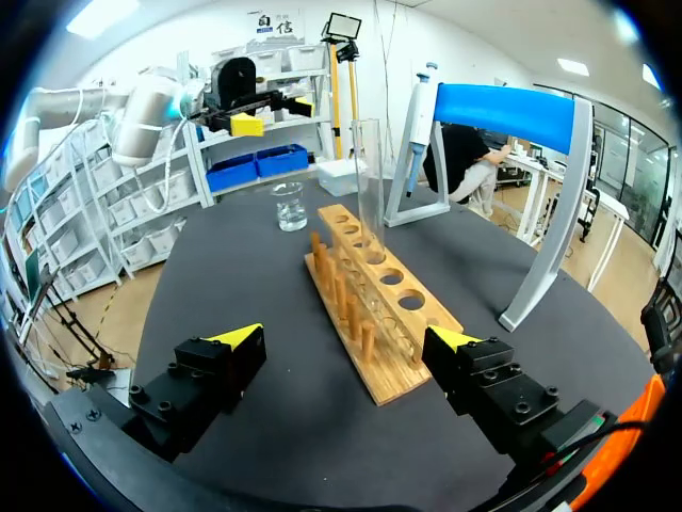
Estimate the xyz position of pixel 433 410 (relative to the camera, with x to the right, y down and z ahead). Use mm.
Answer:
(80, 146, 154)

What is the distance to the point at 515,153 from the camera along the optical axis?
1.358 m

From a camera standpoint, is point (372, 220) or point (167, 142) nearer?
point (372, 220)

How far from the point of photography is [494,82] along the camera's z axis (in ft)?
8.083

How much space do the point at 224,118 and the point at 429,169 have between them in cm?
155.0

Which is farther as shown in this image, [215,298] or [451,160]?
[451,160]

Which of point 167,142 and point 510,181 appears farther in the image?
point 510,181

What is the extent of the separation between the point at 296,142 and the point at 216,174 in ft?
3.201

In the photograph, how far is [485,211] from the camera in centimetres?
162.8

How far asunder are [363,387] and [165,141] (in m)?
2.025

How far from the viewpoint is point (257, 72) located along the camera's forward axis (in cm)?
124.8

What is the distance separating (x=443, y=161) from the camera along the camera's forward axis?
15.49 inches

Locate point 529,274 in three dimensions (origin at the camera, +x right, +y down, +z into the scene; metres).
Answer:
(0.199, 0.028, 0.183)

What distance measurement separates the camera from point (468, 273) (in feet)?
0.974

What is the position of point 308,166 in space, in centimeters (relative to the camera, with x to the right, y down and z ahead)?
(-30.6, -68.1, 177.3)

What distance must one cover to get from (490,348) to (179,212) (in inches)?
94.23

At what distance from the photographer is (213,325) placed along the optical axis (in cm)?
25.1

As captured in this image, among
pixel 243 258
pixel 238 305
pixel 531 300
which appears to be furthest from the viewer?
pixel 243 258

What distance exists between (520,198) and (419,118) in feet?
10.348

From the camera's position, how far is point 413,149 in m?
0.310

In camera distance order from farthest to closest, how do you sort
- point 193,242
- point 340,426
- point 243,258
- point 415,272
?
point 193,242 → point 243,258 → point 415,272 → point 340,426

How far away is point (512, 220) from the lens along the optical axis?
1923mm

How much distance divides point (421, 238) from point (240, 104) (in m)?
0.371
